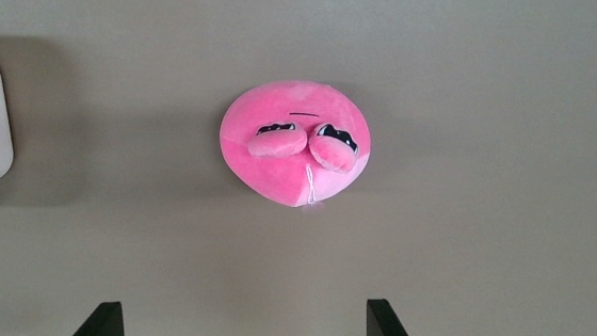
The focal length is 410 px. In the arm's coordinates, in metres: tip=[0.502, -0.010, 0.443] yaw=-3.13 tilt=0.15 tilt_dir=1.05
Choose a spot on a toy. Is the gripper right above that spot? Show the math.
Toy: at (294, 137)
Spot straight below the gripper: (278, 154)
Gap right in the image ≈ 0.016 m
Gap up in the image ≈ 0.017 m
Image right, in the arm's axes = (cos(yaw), sin(yaw)) = (cos(-3.13), sin(-3.13)) = (-1.000, -0.012)
Image up, in the arm's axes = (-sin(yaw), cos(yaw)) = (0.012, -1.000)
Move = gap right × image right + gap up × image up = 0.016 × (-1.000, -0.012) + 0.017 × (0.012, -1.000) = (-0.016, -0.017) m
New position = tip + move = (0.502, -0.010) + (-0.016, -0.017) = (0.486, -0.027) m
Length of the move = √((-0.016)² + (-0.017)²) = 0.023 m
Lined up (within 0.02 m)? 0.023 ≥ 0.02, so no
